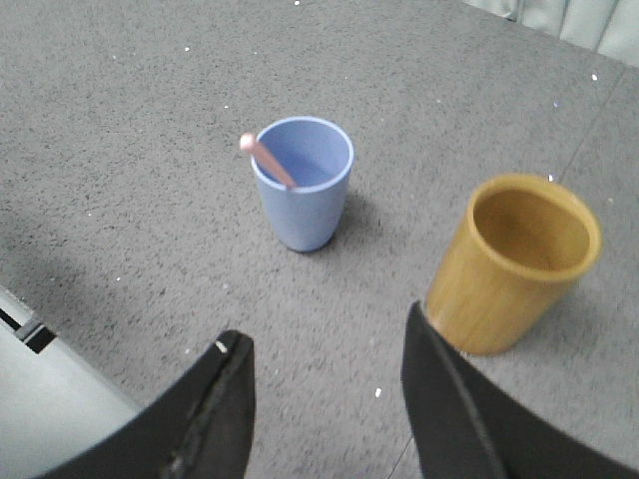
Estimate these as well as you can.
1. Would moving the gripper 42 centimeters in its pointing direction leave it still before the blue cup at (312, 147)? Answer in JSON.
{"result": false}
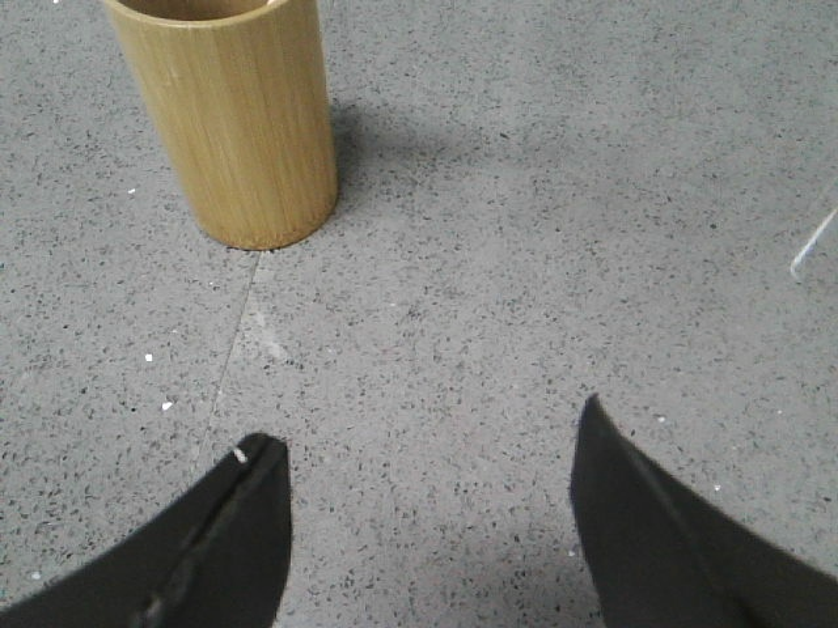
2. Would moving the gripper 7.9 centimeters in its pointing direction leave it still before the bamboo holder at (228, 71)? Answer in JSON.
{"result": true}
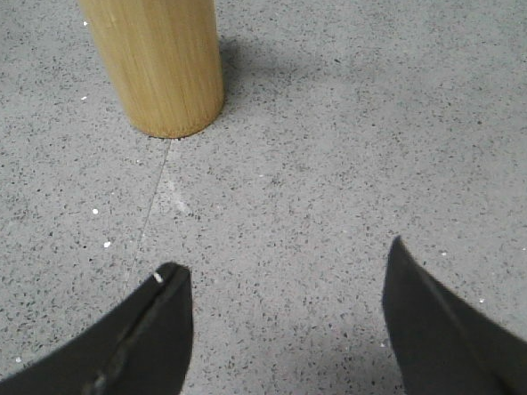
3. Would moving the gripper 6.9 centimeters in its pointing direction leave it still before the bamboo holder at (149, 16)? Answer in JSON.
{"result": true}
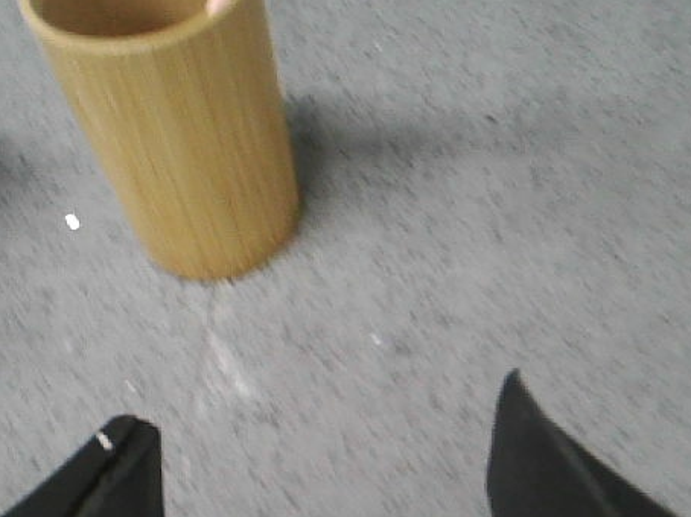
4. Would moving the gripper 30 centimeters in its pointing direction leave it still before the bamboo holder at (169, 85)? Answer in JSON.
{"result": false}
